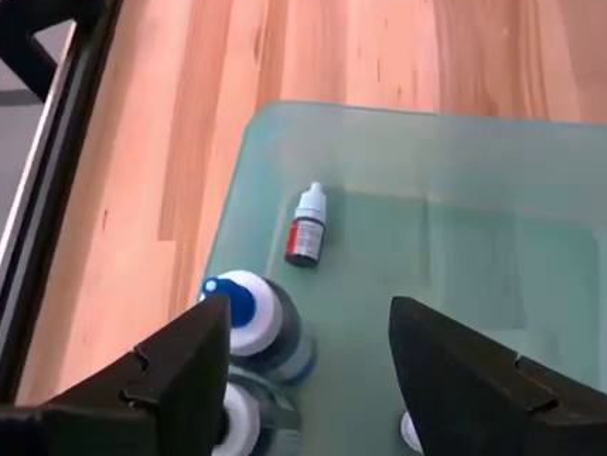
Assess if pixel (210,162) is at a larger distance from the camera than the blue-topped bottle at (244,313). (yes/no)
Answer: yes
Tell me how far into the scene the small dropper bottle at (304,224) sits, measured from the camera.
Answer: 25.4 centimeters
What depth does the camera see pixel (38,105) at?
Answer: 155.9 centimeters
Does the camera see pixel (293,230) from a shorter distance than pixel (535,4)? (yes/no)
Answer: yes
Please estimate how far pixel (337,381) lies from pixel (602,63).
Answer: 24.3 centimeters
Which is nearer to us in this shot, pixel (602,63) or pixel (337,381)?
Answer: pixel (337,381)
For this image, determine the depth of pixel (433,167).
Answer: 27.1 centimeters
